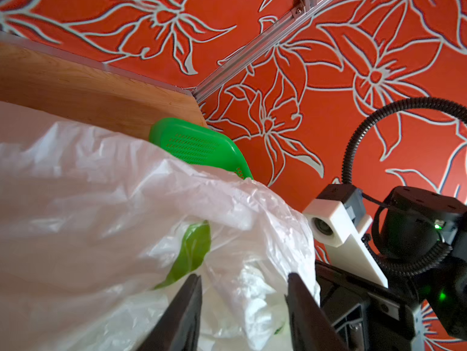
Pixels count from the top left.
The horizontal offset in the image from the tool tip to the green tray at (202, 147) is 0.085 metres left.
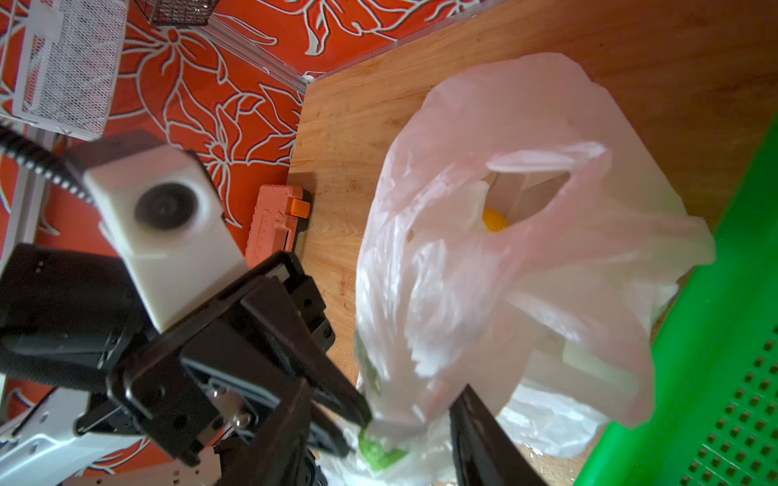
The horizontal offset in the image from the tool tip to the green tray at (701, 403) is 0.228 metres right.
